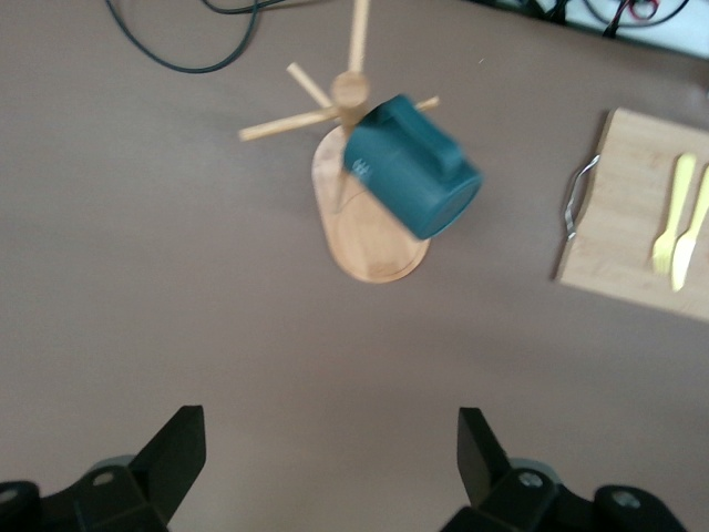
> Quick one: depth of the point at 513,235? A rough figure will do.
23 inches
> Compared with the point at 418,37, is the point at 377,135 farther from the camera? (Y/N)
N
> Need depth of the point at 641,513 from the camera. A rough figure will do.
4 inches
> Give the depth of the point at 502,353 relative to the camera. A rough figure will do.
24 inches
